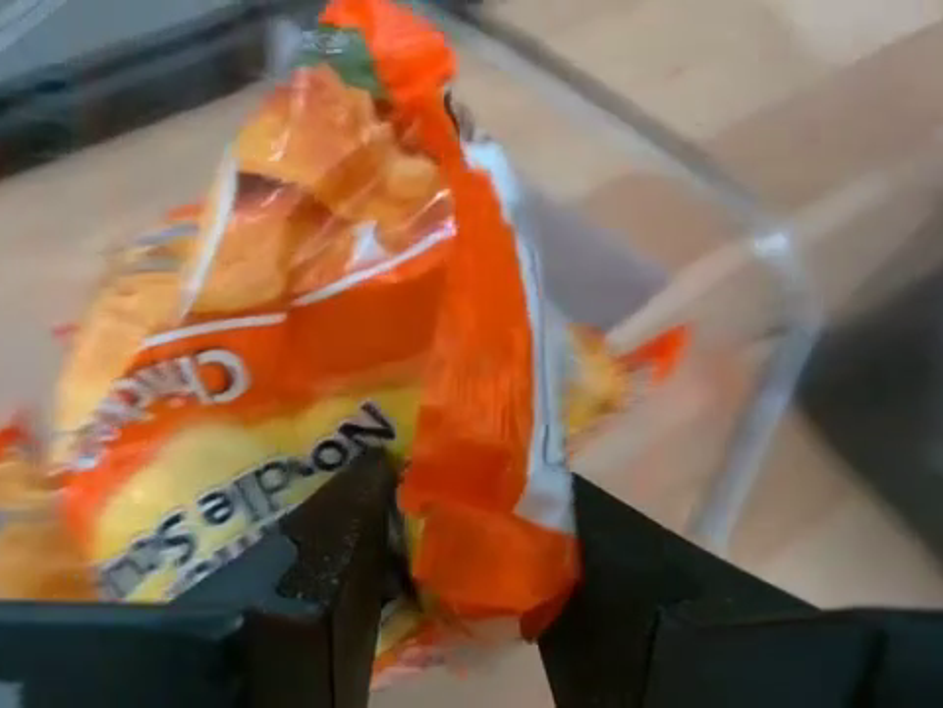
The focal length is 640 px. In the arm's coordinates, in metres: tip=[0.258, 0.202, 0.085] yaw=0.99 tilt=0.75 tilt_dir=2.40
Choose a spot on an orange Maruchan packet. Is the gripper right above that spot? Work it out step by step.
Orange Maruchan packet: pixel (323, 313)
Going straight down, the gripper lands at: (445, 471)
Gap right in the image: about -0.023 m
Gap up in the image: about 0.022 m
Image right, in the arm's axes = (cos(yaw), sin(yaw)) = (cos(0.99), sin(0.99)) = (0.549, 0.836)
Image up, in the arm's axes = (-sin(yaw), cos(yaw)) = (-0.836, 0.549)
Move = gap right * image right + gap up * image up = -0.023 * (0.549, 0.836) + 0.022 * (-0.836, 0.549) = (-0.031, -0.007) m
New position = tip + move = (0.258, 0.202) + (-0.031, -0.007) = (0.227, 0.195) m
Length of the move = sqrt((-0.031)^2 + (-0.007)^2) = 0.032 m
Lined up (within 0.02 m)? 0.032 >= 0.02, so no
